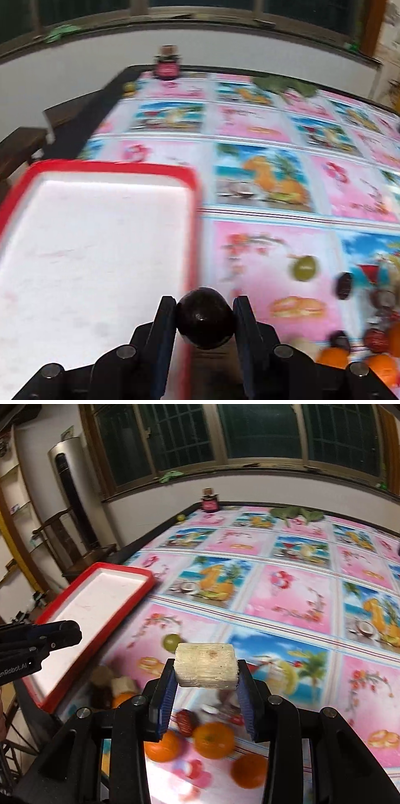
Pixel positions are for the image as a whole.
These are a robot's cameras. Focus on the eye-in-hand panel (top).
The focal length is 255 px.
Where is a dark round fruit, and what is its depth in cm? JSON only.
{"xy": [205, 318], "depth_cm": 10.5}
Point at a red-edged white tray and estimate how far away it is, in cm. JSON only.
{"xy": [72, 265], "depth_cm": 21.2}
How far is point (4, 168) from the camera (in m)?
0.769
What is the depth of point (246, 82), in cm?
55.4
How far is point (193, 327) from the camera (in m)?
0.106
